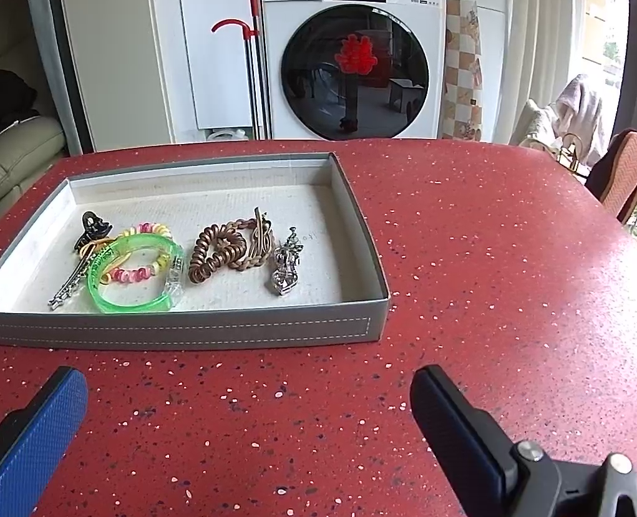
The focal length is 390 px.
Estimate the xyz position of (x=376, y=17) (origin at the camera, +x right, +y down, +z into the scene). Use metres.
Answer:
(0.216, -0.748, 1.030)

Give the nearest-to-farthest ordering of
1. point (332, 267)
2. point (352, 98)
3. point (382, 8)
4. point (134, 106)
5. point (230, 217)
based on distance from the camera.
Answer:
point (332, 267) → point (230, 217) → point (134, 106) → point (382, 8) → point (352, 98)

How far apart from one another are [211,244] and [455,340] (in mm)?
194

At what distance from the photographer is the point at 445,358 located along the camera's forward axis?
0.226 m

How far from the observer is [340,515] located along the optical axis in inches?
5.91

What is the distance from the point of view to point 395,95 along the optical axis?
1199 mm

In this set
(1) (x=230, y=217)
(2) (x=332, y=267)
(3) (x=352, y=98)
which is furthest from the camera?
(3) (x=352, y=98)

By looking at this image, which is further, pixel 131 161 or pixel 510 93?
pixel 510 93

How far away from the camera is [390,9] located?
3.325 feet

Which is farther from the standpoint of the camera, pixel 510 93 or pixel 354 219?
pixel 510 93

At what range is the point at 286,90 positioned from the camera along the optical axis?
1173 mm

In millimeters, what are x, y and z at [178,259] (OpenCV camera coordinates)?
(-99, 0, 260)

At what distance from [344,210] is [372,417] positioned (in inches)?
7.33

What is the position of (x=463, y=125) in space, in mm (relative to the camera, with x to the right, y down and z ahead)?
(557, -487, 1304)

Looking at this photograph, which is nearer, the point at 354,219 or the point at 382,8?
the point at 354,219

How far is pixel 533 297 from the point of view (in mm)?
268

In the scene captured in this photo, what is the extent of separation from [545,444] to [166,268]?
0.941 ft

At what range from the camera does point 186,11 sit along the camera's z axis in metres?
0.998

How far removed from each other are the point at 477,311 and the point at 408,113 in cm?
113.6

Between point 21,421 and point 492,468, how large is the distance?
0.324ft

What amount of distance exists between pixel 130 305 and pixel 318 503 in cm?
18.2

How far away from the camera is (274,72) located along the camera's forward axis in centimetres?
113.0

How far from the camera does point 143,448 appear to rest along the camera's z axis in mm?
168
